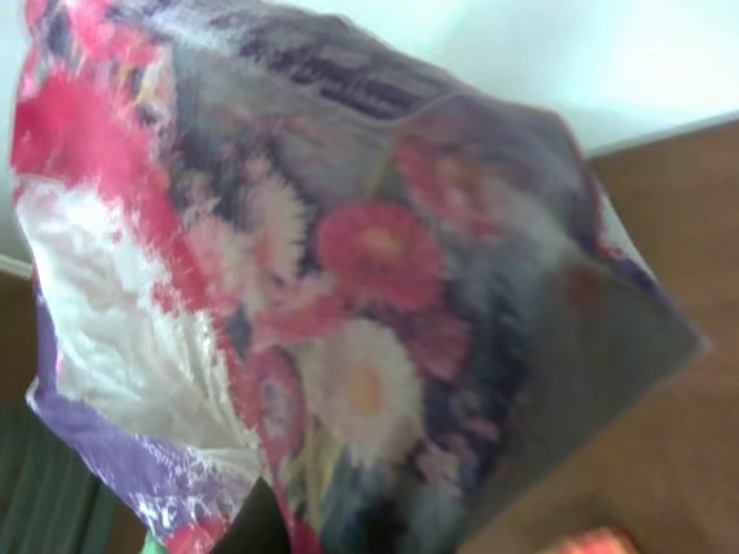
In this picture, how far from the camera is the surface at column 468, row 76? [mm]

288 millimeters

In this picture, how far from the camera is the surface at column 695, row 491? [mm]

239 millimeters

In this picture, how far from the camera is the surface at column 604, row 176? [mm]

321 millimeters

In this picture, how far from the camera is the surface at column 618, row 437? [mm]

266 millimeters

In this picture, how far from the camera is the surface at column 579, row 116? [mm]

307 millimeters

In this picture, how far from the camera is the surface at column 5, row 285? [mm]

720 millimeters

